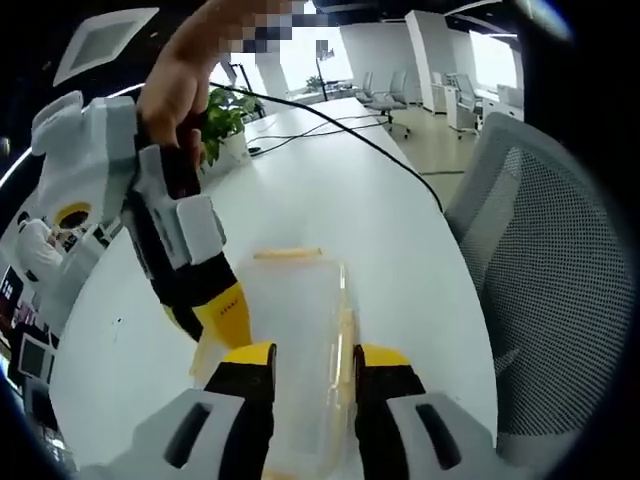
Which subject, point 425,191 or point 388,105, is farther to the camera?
point 388,105

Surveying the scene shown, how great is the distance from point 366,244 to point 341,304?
0.091m

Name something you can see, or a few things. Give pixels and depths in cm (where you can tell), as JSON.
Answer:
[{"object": "white tabletop", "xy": [330, 199], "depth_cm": 36.2}, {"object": "mesh chair", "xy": [544, 270]}]

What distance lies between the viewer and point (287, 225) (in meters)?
0.337

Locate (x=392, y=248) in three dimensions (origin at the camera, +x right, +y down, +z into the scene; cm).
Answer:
(9.5, 0.1, 25.5)

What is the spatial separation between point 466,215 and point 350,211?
0.177 m

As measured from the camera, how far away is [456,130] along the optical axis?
2.472 metres

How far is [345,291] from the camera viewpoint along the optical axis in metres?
0.228

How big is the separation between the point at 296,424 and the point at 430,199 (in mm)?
352

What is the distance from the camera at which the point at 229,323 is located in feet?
0.346

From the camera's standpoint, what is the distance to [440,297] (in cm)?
19.2

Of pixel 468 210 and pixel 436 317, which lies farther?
pixel 468 210

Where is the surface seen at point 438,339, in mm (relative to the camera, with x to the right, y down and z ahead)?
(115, 87, 163)

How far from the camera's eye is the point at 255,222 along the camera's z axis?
367mm

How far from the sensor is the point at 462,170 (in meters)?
1.731

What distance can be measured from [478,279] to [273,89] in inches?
215.96

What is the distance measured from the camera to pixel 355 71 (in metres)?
3.226

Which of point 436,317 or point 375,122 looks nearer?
point 436,317
